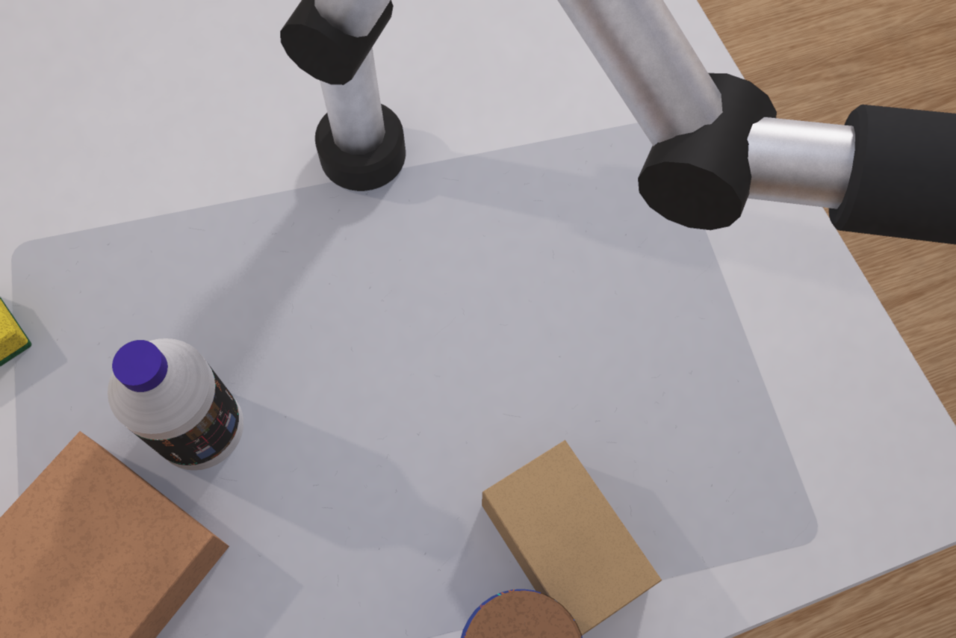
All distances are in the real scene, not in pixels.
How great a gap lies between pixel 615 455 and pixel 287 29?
1.257 feet

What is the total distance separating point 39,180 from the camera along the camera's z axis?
762 mm

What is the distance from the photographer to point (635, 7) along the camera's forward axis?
0.433 meters

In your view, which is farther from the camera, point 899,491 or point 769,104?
point 899,491

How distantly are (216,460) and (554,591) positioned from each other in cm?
26.5

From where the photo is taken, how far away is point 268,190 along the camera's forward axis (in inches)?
29.92

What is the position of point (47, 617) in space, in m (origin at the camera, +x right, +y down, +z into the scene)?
(-0.279, 0.194, 0.578)

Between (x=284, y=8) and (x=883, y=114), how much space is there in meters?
0.584

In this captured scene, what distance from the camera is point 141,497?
610mm

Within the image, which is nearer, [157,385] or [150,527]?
[157,385]

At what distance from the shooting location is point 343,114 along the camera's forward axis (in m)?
0.684

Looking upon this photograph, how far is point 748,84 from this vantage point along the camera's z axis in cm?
46.3

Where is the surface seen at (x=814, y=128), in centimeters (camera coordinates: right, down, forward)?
(17.2, -9.8, 45.6)

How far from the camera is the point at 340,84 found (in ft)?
2.070

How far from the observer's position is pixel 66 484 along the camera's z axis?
0.613 metres

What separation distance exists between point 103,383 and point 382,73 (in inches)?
14.22

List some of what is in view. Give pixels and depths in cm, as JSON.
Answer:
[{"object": "bottle", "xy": [175, 403], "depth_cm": 56.9}]

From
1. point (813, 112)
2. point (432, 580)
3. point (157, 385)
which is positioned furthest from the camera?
point (813, 112)
